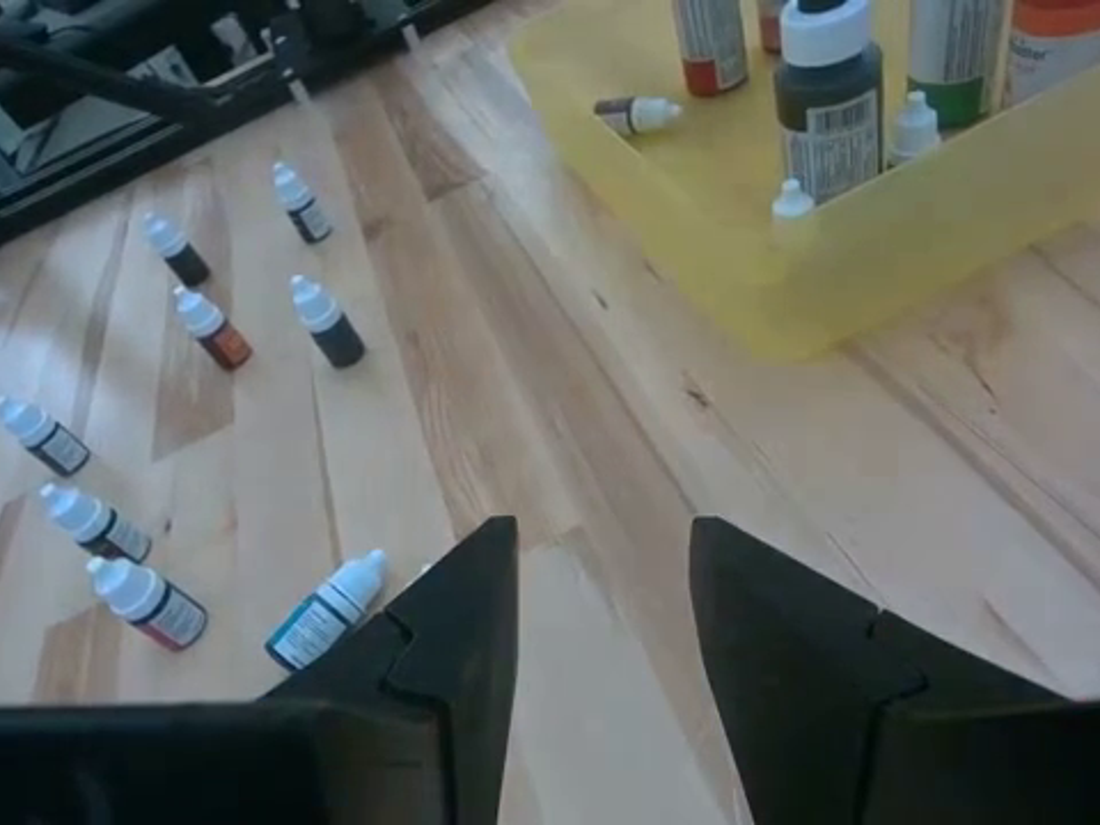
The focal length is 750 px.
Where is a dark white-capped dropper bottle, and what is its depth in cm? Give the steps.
Pixel: (319, 312)
Opposite edges: (294, 276), (354, 362)
Size in pixels = sqrt((354 - 294)^2 + (362 - 276)^2) = 105 px
Actual size: about 4.8 cm
Distance from the camera = focal length * actual size / size in pixels = 750 * 4.8 / 105 = 34.3 cm
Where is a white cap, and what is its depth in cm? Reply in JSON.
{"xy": [915, 124], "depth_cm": 27.2}
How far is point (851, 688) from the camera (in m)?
0.06
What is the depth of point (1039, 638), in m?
0.19
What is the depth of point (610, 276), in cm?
34.0
